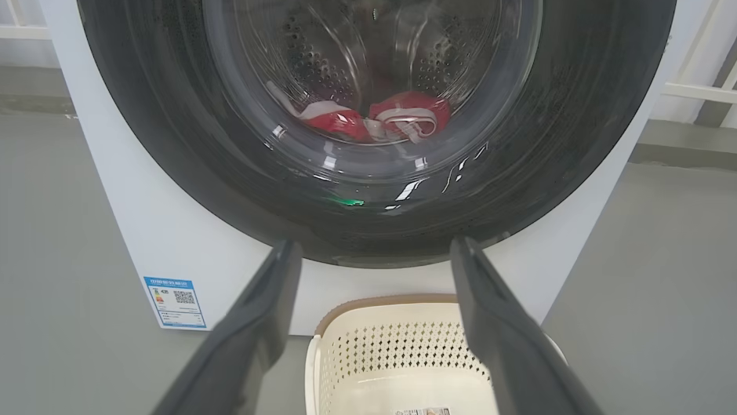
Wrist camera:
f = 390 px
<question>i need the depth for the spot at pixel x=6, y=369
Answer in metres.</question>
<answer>Approximately 0.561 m</answer>
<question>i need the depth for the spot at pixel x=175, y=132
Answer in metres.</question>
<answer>Approximately 0.370 m</answer>
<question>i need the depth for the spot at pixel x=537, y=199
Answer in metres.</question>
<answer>Approximately 0.382 m</answer>
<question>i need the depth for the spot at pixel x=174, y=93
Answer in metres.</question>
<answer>Approximately 0.355 m</answer>
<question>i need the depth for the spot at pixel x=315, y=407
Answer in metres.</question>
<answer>Approximately 0.399 m</answer>
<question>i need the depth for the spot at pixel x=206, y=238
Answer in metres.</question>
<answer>Approximately 0.495 m</answer>
